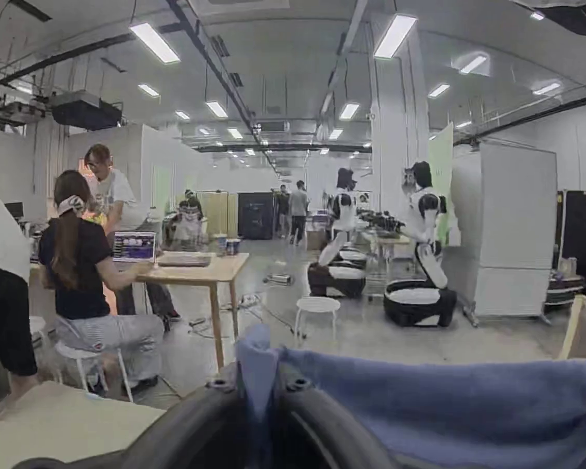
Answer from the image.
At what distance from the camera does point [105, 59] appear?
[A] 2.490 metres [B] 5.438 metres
B
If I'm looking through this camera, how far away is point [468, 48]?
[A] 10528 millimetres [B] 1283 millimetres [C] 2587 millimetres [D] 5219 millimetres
D
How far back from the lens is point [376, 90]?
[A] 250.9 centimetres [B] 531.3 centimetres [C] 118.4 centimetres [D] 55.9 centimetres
B
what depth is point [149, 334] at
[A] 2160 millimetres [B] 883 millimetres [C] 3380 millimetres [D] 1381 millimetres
D
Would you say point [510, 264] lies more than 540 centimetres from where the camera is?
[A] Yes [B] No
B
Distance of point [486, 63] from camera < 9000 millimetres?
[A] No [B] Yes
B
